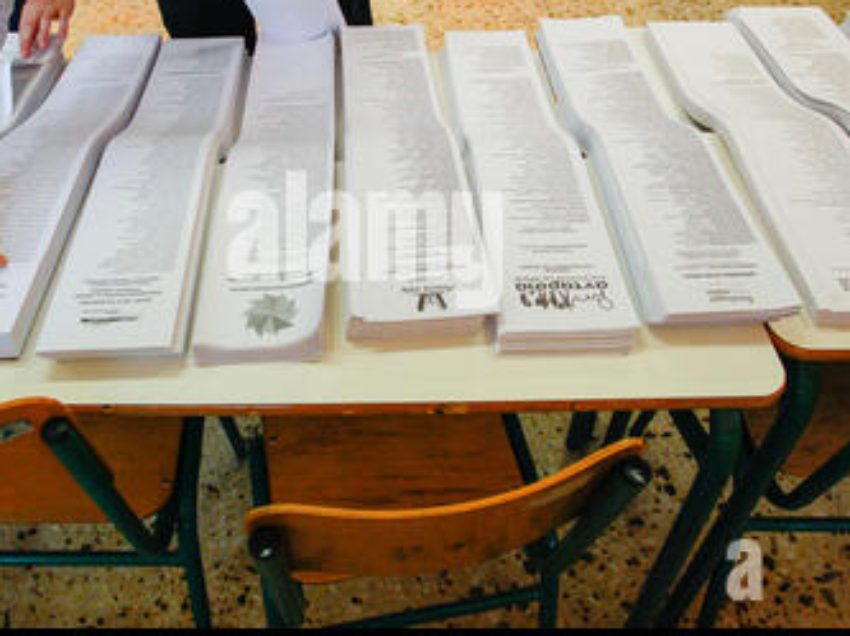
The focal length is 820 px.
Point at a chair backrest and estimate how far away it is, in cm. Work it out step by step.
Pixel: (435, 527)
Edges: (251, 532), (639, 450)
Size in the image = √((639 - 251)² + (532 - 450)²) = 397 px
Actual size ≈ 37.4 cm
Distance = focal length · actual size / size in the image = 820 · 37.4 / 397 = 77.2 cm
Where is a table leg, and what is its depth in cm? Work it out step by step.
Pixel: (746, 491)
Edges: (670, 624), (815, 371)
Size in the image = √((815 - 670)² + (624 - 371)²) = 292 px
Actual size ≈ 35.7 cm
Distance = focal length · actual size / size in the image = 820 · 35.7 / 292 = 100.3 cm
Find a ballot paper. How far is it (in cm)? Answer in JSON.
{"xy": [34, 205], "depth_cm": 100.4}
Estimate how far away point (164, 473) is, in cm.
109.6
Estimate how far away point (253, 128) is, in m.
1.11
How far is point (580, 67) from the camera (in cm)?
121.1
